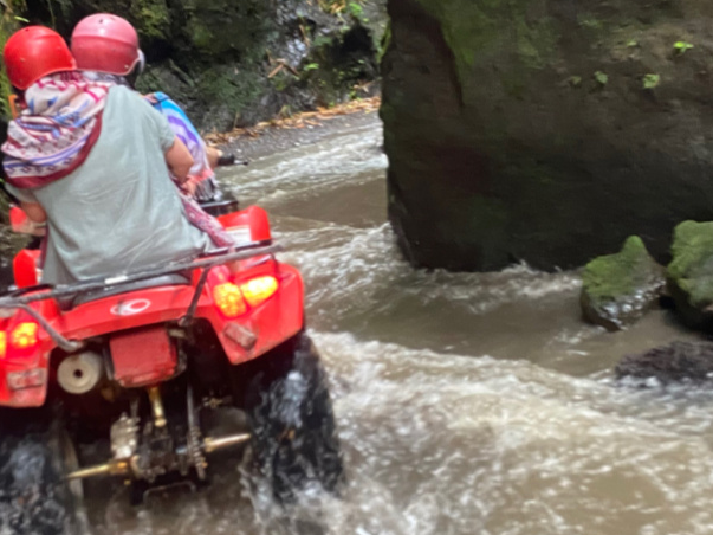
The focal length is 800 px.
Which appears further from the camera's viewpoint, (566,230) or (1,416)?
(566,230)

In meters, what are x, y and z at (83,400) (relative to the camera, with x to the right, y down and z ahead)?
(-0.93, 0.45, 2.77)

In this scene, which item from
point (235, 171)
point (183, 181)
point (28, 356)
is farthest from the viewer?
point (235, 171)

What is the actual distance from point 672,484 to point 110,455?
1927mm

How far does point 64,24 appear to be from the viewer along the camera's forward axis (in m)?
9.91

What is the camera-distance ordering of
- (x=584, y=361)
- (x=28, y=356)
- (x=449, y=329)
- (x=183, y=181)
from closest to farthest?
(x=28, y=356)
(x=183, y=181)
(x=584, y=361)
(x=449, y=329)

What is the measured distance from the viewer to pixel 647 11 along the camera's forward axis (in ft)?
13.8

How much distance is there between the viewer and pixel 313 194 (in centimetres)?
776

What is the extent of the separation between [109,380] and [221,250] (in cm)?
61

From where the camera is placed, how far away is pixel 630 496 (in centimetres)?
272

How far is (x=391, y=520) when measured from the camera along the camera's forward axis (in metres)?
2.76

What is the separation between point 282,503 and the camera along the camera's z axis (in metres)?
2.63

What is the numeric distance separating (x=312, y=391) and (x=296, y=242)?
3774 mm

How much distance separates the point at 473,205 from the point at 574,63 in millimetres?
1040

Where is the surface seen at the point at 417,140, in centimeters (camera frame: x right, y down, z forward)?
(39, -80, 501)

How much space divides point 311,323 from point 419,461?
1.81 metres

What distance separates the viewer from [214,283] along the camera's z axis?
2531 millimetres

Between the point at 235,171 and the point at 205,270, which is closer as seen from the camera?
the point at 205,270

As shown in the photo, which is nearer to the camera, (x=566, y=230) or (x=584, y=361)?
(x=584, y=361)

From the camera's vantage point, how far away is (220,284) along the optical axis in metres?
2.52

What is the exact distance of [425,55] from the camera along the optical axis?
486cm

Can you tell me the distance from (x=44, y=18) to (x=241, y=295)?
28.3 ft

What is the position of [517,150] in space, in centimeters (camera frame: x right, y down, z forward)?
(94, -68, 466)
